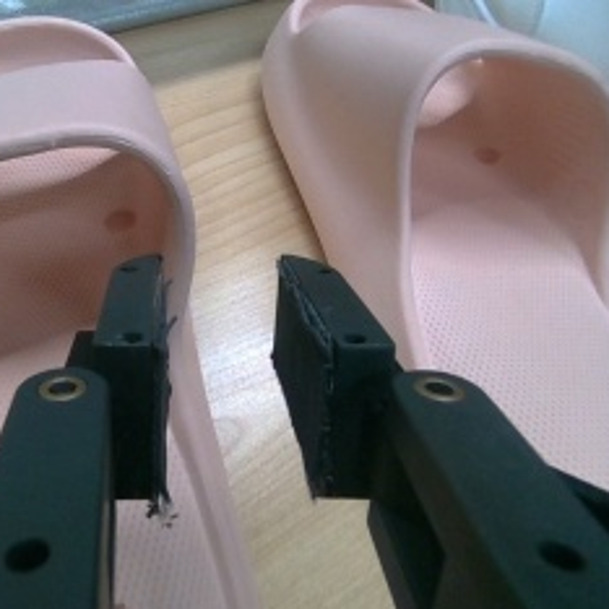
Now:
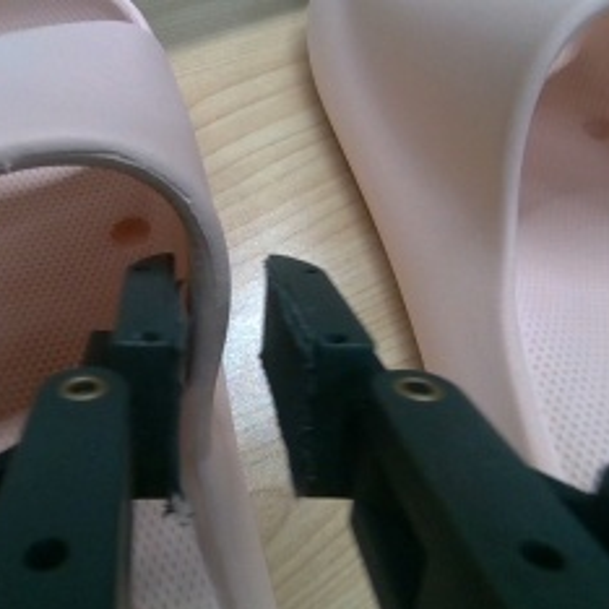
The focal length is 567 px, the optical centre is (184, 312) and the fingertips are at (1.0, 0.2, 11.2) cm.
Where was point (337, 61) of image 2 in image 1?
[283, 95]
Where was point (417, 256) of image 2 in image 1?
[342, 245]
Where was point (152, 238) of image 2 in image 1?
[137, 226]
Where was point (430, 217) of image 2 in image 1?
[350, 214]
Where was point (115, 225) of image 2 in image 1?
[108, 216]
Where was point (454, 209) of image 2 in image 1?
[366, 206]
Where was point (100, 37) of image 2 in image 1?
[101, 70]
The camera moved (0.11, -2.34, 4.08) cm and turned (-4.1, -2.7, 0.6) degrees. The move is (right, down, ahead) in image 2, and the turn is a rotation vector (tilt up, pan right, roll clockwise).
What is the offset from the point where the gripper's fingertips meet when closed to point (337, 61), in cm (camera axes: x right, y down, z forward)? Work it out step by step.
Same point in image 1: (283, 95)
Lens distortion: small
With the camera's turn undone = (283, 95) rotated by (4.1, 2.7, -0.6) degrees = (312, 44)
Shift in x = 312 − 337 = -25 px
Pixels from centre = 312 − 184 = 128 px
Depth = (focal length × move right − pixels from centre × move ahead) ÷ shift = (567 × 0.11 − 128 × 4.08) ÷ (-25) = (62.37 − 522.24) ÷ (-25) = -459.87 ÷ (-25) = 18.4 cm
Right of the camera = (x − centre x) × depth ÷ focal length = (337 − 184) × 18.4 ÷ 567 = 5.0 cm
Down from the camera = (y − centre y) × depth ÷ focal length = (61 − 312) × 18.4 ÷ 567 = -8.1 cm
From the fingertips = (right, down, depth) − fingertips = (5.0, -8.1, 18.4) − (1.0, 0.2, 11.2) = (4.0, -8.3, 7.2) cm
Would closing now pinch that exact spot? no
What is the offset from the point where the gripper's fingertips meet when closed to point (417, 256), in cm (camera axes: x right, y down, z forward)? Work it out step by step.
Same point in image 1: (342, 245)
Lens distortion: small
With the camera's turn undone = (342, 245) rotated by (4.1, 2.7, -0.6) degrees = (372, 200)
Shift in y = 200 − 256 = -56 px
Pixels from centre = 200 − 312 = -112 px
Depth = (focal length × move down − pixels from centre × move ahead) ÷ shift = (567 × (-2.34) − (-112) × 4.08) ÷ (-56) = (-1326.78 − (-456.96)) ÷ (-56) = -869.82 ÷ (-56) = 15.5 cm
Right of the camera = (x − centre x) × depth ÷ focal length = (417 − 184) × 15.5 ÷ 567 = 6.4 cm
Down from the camera = (y − centre y) × depth ÷ focal length = (256 − 312) × 15.5 ÷ 567 = -1.5 cm
From the fingertips = (right, down, depth) − fingertips = (6.4, -1.5, 15.5) − (1.0, 0.2, 11.2) = (5.4, -1.7, 4.3) cm
Would closing now pinch that exact spot? no
